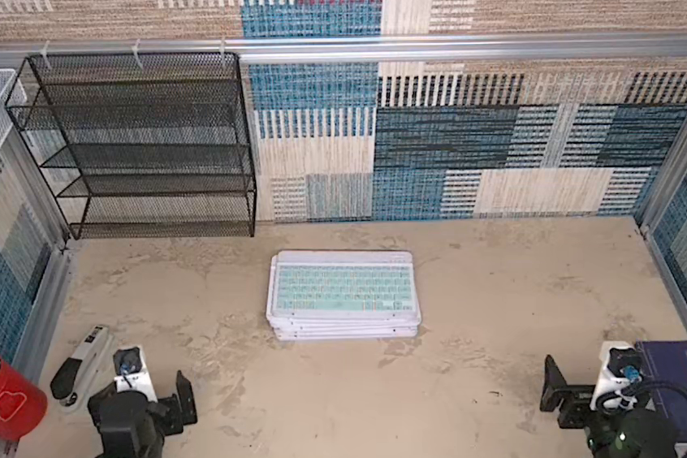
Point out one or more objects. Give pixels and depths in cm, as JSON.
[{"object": "black wire shelf rack", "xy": [126, 144], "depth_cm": 112.0}, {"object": "red pen holder cup", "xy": [11, 409], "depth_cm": 89.8}]
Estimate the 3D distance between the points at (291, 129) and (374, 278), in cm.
30.7
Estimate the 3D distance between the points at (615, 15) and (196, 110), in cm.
69.2
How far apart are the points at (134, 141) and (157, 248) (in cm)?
20.9
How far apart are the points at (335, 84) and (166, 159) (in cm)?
34.8
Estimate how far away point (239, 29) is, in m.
0.95
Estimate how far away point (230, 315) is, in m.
1.09
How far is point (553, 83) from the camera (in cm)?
104.1
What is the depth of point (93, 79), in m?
1.01
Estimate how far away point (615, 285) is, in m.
1.16
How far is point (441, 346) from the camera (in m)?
1.05
